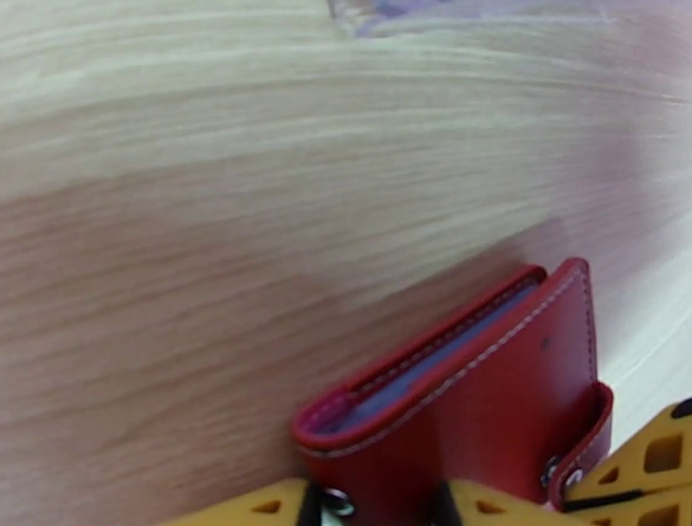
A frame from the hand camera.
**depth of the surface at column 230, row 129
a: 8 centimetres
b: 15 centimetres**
a

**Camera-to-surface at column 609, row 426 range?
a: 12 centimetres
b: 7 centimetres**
a

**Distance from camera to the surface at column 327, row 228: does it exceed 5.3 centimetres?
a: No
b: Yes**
b

